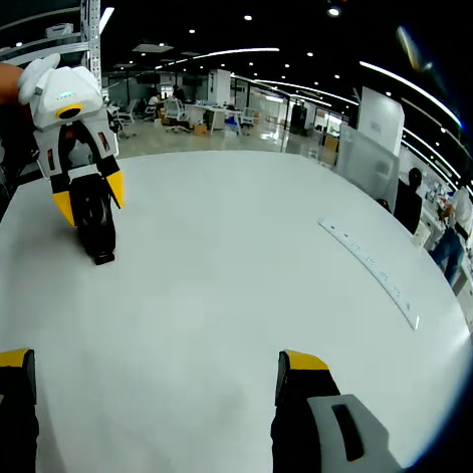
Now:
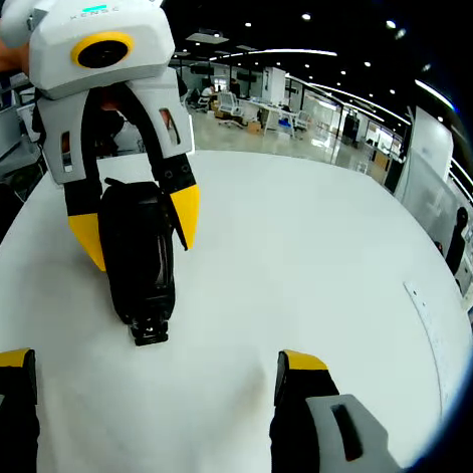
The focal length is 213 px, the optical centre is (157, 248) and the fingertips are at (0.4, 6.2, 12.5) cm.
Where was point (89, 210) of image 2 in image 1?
[64, 189]
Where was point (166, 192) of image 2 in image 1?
[104, 176]
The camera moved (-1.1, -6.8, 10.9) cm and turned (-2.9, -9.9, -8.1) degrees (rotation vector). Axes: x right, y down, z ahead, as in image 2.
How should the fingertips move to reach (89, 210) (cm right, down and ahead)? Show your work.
Match in image 1: (64, 189)
Lens distortion: too large to triangulate
Estimated depth ≈ 13.1 cm
Right of the camera = (x - centre x) * depth / focal length = (89 - 157) * 13.1 / 213 = -4.2 cm
Down from the camera = (y - centre y) * depth / focal length = (210 - 248) * 13.1 / 213 = -2.3 cm
From the fingertips = (right, down, depth) - fingertips = (-4.2, -2.3, 13.1) - (0.4, 6.2, 12.5) = (-4.6, -8.5, 0.6) cm
Between the fingers? no
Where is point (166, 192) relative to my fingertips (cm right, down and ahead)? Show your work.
Match in image 1: (104, 176)
Lens distortion: too large to triangulate
Estimated depth ≈ 13.4 cm
Right of the camera = (x - centre x) * depth / focal length = (166 - 157) * 13.4 / 213 = 0.6 cm
Down from the camera = (y - centre y) * depth / focal length = (192 - 248) * 13.4 / 213 = -3.5 cm
From the fingertips = (right, down, depth) - fingertips = (0.6, -3.5, 13.4) - (0.4, 6.2, 12.5) = (0.2, -9.7, 0.9) cm
Between the fingers? no
